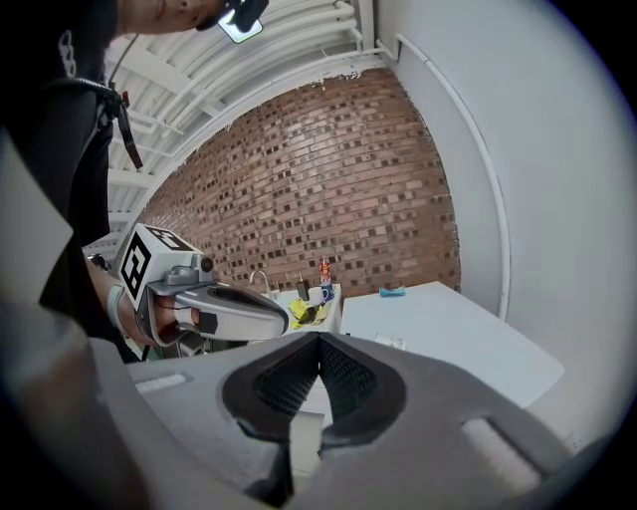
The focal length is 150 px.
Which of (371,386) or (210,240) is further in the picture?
(210,240)

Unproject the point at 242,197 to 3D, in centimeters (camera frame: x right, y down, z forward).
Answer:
(-61.9, -46.6, 109.4)

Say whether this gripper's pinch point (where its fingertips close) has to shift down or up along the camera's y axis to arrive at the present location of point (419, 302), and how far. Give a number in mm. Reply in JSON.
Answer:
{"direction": "down", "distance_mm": 171}

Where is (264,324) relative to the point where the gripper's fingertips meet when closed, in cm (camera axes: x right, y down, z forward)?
(-4.4, 1.1, 2.3)

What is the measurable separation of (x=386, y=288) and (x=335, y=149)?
98.4 centimetres

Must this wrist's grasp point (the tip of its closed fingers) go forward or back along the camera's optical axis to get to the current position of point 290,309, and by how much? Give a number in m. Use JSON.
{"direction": "forward", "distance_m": 0.672}

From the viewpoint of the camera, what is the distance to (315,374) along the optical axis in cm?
9.8

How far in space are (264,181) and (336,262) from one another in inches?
31.58

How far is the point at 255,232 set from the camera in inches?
43.57

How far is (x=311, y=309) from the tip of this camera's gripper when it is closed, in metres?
0.72

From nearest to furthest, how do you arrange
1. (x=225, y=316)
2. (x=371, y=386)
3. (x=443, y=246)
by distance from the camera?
(x=371, y=386) < (x=225, y=316) < (x=443, y=246)

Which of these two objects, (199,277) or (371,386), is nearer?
(371,386)

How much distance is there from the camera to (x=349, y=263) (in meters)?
0.97

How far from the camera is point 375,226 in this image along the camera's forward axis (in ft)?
2.97

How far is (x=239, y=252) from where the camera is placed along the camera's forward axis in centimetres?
116.6

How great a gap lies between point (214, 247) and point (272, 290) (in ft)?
2.29

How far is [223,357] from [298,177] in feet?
3.58

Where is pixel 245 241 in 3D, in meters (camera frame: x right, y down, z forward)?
(-0.594, -0.114, 1.138)

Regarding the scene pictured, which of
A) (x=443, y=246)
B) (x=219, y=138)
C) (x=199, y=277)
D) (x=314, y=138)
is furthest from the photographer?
(x=219, y=138)

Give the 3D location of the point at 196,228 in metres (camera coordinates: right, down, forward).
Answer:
(-1.236, -0.274, 1.265)

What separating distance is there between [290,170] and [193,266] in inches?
40.48

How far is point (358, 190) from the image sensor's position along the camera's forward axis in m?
0.90

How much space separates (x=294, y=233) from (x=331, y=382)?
99.7 centimetres

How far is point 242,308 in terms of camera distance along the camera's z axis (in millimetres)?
129

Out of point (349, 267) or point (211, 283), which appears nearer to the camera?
point (211, 283)

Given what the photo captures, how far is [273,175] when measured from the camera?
3.323 feet

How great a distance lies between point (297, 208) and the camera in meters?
1.00
